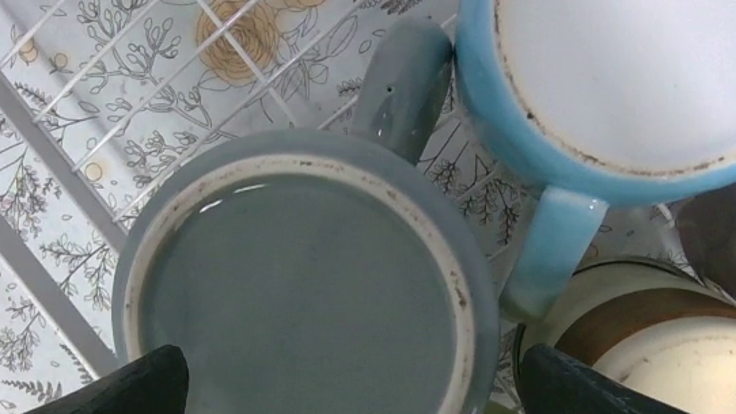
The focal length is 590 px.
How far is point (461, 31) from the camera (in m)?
0.137
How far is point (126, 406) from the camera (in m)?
0.112
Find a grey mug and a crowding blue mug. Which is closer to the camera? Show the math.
Grey mug: pixel (304, 307), depth ≈ 14.6 cm
Crowding blue mug: pixel (671, 56), depth ≈ 12.0 cm
Depths: 12.0 < 14.6
Closer: crowding blue mug
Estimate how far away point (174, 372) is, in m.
0.140
